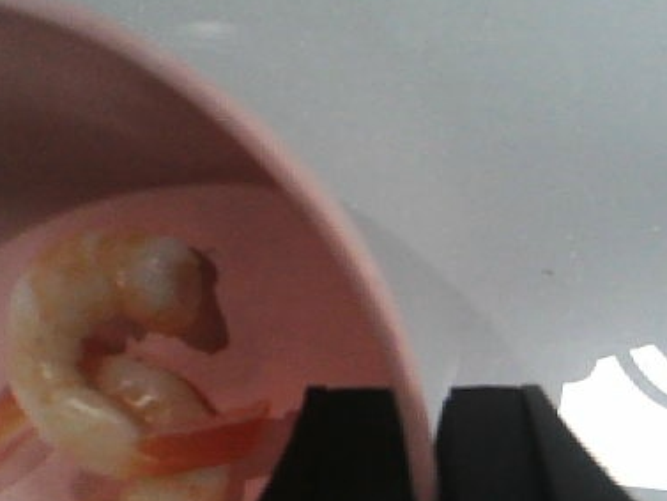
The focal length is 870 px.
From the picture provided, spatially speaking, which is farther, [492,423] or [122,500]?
[122,500]

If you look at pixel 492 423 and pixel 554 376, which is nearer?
pixel 492 423

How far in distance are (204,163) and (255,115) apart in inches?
0.51

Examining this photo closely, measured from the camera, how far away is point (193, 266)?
0.16 m

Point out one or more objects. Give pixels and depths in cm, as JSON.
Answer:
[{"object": "shrimp", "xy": [98, 362], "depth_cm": 16.8}]

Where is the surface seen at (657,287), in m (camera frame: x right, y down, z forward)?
(0.060, 0.007, 0.159)

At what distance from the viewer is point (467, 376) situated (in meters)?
0.17

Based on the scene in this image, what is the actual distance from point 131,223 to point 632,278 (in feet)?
0.31

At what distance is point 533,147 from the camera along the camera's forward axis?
158 millimetres

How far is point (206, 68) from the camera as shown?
0.542 ft

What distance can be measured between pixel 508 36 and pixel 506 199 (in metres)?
0.03

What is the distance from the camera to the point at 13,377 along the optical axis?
16.5 centimetres

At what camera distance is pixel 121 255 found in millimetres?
164

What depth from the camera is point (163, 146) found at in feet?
0.52

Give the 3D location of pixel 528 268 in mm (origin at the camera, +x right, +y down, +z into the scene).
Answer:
(37, 3, 162)

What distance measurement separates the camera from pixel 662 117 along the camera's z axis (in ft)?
0.50

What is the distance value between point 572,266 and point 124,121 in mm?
84
